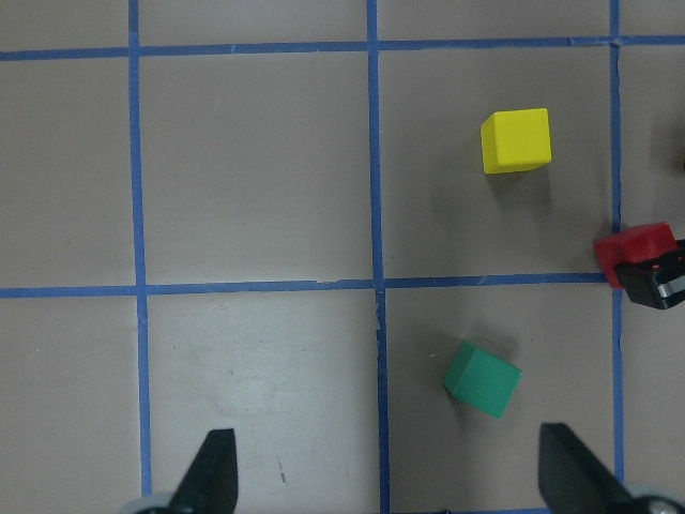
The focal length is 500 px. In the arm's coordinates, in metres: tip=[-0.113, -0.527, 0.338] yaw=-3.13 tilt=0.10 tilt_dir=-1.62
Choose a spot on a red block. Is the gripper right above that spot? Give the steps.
Red block: pixel (640, 243)
Spot straight below the gripper: (356, 314)
Offset right in the image ≈ 0.256 m
Offset up in the image ≈ 0.066 m
Image right, in the arm's axes = (cos(yaw), sin(yaw)) = (cos(-3.13), sin(-3.13)) = (-1.000, -0.012)
Image up, in the arm's axes = (-sin(yaw), cos(yaw)) = (0.012, -1.000)
Move = offset right · image right + offset up · image up = 0.256 · (-1.000, -0.012) + 0.066 · (0.012, -1.000) = (-0.255, -0.069) m
New position = tip + move = (-0.113, -0.527) + (-0.255, -0.069) = (-0.368, -0.596) m
Distance to move = √((-0.255)² + (-0.069)²) = 0.264 m
Lined up (within 0.02 m)? 0.264 ≥ 0.02, so no
